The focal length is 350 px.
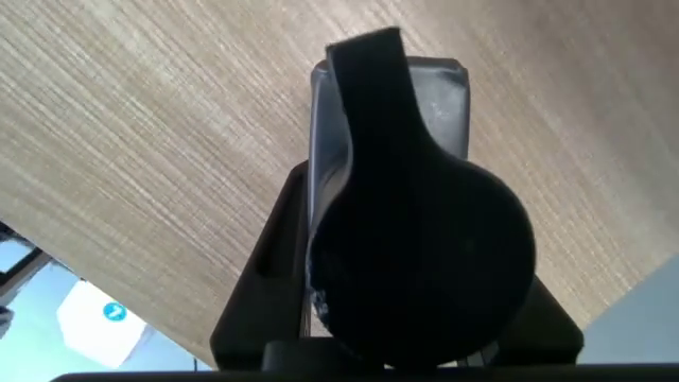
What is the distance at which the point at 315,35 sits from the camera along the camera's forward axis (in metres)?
0.179

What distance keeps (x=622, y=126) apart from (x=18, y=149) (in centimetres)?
33.9

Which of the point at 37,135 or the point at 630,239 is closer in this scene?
the point at 37,135

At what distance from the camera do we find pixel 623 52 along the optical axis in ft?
0.645

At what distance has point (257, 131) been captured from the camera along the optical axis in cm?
18.8

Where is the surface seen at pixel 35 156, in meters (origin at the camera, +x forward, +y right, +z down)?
(0.180, -0.159, -0.018)

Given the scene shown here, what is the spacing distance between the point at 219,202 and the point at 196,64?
7.4cm

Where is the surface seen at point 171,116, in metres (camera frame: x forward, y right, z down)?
(0.181, -0.088, -0.039)

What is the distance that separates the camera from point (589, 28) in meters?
0.191

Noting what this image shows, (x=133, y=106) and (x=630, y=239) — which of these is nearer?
(x=133, y=106)

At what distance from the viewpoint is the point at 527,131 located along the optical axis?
0.203 meters

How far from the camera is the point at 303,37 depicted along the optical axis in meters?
0.178

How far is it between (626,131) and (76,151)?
314 millimetres

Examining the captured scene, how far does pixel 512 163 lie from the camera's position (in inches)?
8.15

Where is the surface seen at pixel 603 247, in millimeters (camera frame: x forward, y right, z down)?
(226, 173, 38)

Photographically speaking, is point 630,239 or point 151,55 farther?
point 630,239

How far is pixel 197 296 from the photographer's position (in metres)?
0.209

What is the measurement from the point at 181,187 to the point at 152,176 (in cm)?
1.6

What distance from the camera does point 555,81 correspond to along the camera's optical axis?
197 mm

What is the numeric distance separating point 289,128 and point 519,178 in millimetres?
140

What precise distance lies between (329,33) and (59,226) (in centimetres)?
18.1
